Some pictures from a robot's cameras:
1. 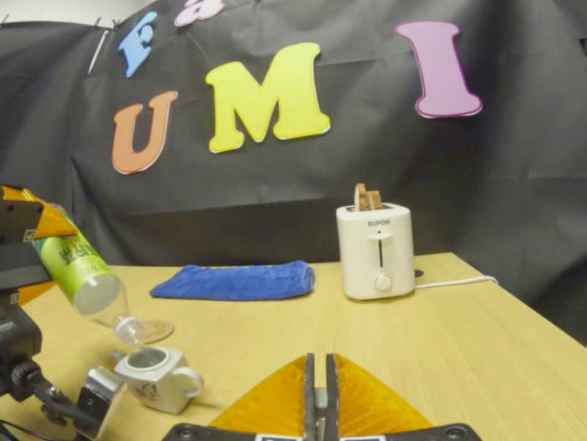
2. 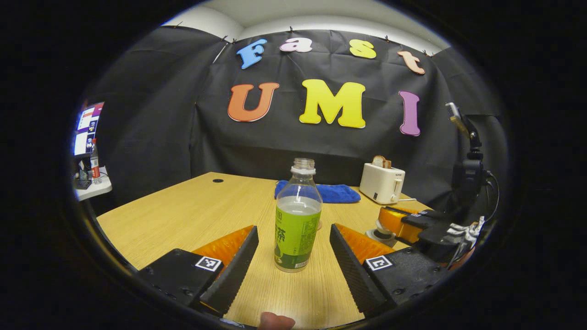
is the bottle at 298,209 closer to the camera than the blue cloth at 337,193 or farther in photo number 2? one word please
closer
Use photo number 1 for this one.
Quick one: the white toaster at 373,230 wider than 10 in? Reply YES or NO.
NO
